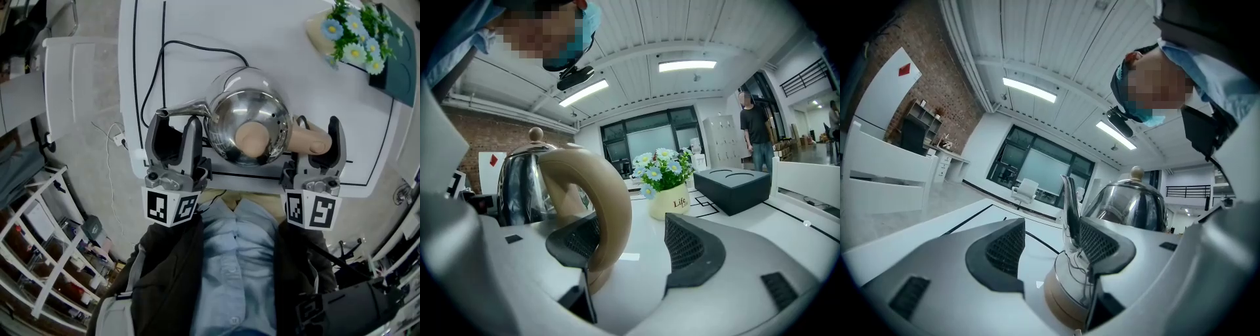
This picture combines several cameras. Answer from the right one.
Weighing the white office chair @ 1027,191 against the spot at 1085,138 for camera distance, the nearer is the white office chair @ 1027,191.
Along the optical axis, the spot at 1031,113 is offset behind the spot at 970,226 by 2.84 metres.
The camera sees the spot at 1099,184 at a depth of 3.16 metres.
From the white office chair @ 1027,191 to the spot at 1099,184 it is 2.36 metres.
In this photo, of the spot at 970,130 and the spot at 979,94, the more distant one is the spot at 970,130.
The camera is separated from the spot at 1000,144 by 3.12 metres.
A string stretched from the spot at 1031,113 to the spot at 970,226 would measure 3.50 metres.
